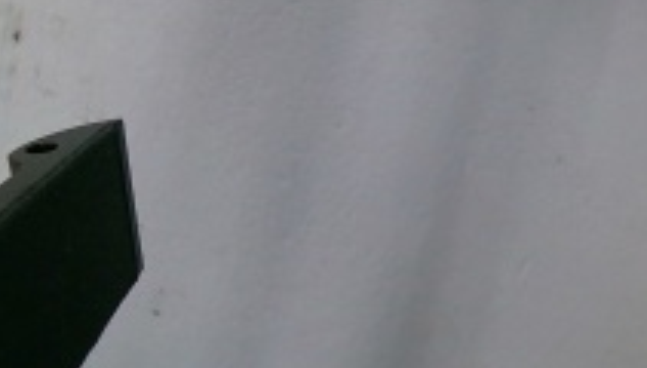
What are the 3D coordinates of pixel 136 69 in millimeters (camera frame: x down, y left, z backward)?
(-43, 68, -250)

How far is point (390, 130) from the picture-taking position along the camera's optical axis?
23.5 cm

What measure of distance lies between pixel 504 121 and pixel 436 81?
0.028 m

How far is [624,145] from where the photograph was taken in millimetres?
222

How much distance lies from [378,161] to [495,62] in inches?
2.12

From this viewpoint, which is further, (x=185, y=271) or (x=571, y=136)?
(x=185, y=271)

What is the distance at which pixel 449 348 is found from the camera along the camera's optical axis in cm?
23.5

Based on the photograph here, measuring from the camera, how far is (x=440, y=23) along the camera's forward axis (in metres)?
0.231

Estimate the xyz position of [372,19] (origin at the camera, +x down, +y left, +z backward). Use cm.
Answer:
(-5.9, -1.8, -23.5)

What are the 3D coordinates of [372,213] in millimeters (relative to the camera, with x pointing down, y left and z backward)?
(10, -18, -237)

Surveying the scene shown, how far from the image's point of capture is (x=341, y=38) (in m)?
0.237

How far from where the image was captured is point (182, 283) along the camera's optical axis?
25.0 centimetres

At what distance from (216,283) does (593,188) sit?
138 mm

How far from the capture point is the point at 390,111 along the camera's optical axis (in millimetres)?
235

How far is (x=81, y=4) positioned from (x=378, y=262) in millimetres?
145

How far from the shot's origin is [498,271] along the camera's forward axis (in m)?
0.231

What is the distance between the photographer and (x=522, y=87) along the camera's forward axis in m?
0.227

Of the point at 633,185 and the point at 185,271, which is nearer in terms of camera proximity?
the point at 633,185

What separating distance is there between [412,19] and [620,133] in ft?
0.274

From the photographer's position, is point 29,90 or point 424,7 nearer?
point 424,7

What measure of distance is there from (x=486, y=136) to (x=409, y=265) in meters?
0.053
